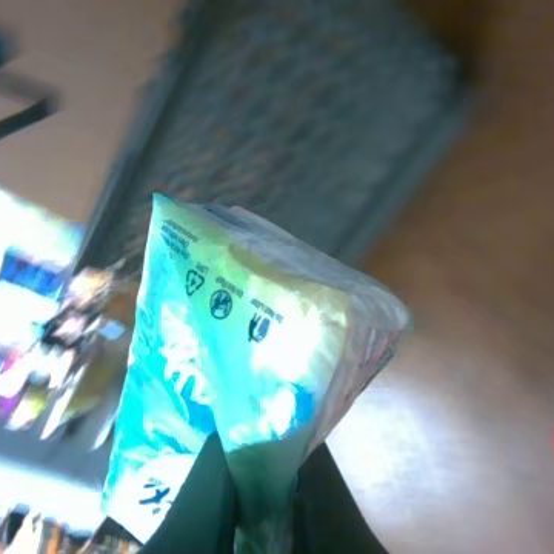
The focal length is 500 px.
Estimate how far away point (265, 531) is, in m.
0.078
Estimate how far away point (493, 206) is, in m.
0.419
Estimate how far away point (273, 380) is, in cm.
7.6
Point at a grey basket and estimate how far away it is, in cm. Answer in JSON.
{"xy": [299, 120], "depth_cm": 46.0}
